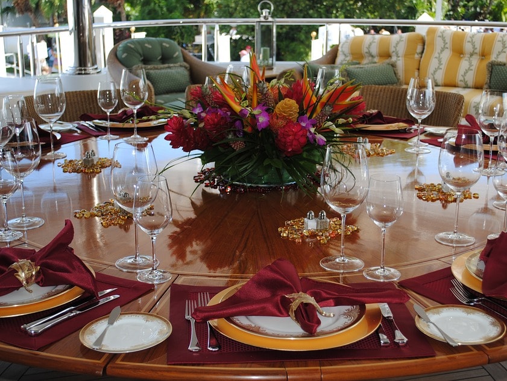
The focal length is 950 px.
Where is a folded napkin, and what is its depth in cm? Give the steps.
Position in the image: (289, 284)
Edge pixels: (196, 308), (404, 293)
Span in pixels = √((404 - 196)² + (308 - 293)²) = 209 px
True span ≈ 36.7 cm
Distance = focal length × true span / span in pixels = 950 × 36.7 / 209 = 166.8 cm
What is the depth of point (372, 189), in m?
1.829
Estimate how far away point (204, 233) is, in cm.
211.1
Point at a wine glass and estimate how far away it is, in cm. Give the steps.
Position in the image: (344, 193)
Edge pixels: (340, 272), (346, 142)
Span in pixels = √((346 - 340)² + (272 - 142)²) = 130 px
True span ≈ 25.7 cm
Distance = focal length × true span / span in pixels = 950 × 25.7 / 130 = 187.8 cm
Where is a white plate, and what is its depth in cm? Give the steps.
Position in the image: (296, 329)
Edge pixels: (234, 323), (361, 317)
Span in pixels = √((361 - 234)² + (323 - 317)²) = 127 px
True span ≈ 21.9 cm
Distance = focal length × true span / span in pixels = 950 × 21.9 / 127 = 163.8 cm
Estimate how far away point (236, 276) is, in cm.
186.8
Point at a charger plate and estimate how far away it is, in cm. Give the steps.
Position in the image: (293, 332)
Edge pixels: (212, 325), (376, 328)
Span in pixels = √((376 - 212)² + (328 - 325)²) = 164 px
True span ≈ 27.9 cm
Distance = focal length × true span / span in pixels = 950 × 27.9 / 164 = 161.6 cm
